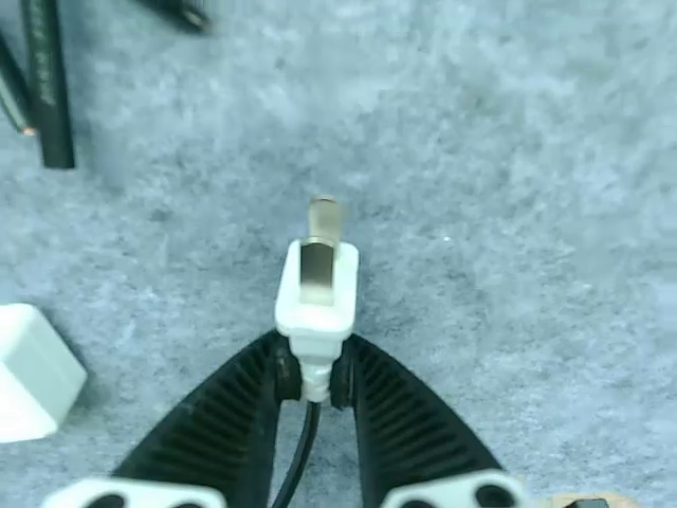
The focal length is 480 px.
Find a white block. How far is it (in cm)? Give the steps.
Location: (32, 370)
Endpoints: (43, 314), (43, 437)
Size in the image = 437 - 314 = 123 px
Physical size ~ 2.9 cm
Depth = focal length * physical size / size in the image = 480 * 2.9 / 123 = 11.3 cm
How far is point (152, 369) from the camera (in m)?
0.13
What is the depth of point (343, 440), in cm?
15.2
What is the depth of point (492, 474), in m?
0.08
